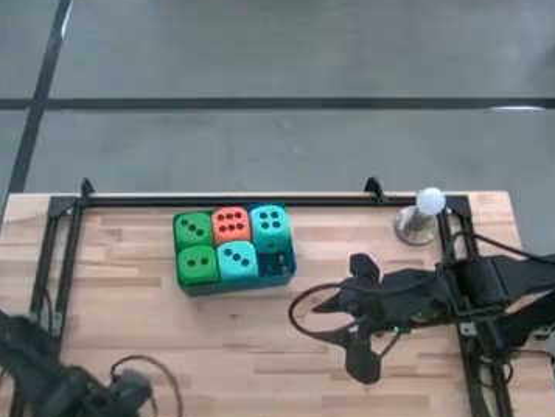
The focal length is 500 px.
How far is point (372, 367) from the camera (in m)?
0.678
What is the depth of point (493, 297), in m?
0.604
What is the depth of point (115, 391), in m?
0.754
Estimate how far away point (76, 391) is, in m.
0.612
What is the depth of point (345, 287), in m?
0.671
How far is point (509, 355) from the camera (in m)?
0.901
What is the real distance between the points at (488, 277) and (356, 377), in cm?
21.5
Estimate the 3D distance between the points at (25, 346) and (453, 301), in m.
0.536
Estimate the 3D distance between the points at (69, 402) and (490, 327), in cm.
72.5
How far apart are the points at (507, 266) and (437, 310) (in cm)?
10.9
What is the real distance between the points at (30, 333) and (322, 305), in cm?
52.8
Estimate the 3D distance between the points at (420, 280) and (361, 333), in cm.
14.5
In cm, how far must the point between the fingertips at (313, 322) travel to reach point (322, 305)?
3.1
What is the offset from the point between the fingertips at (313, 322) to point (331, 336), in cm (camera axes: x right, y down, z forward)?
2.1, 1.5, -4.8
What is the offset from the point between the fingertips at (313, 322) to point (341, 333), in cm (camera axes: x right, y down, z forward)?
3.0, 0.8, -7.0
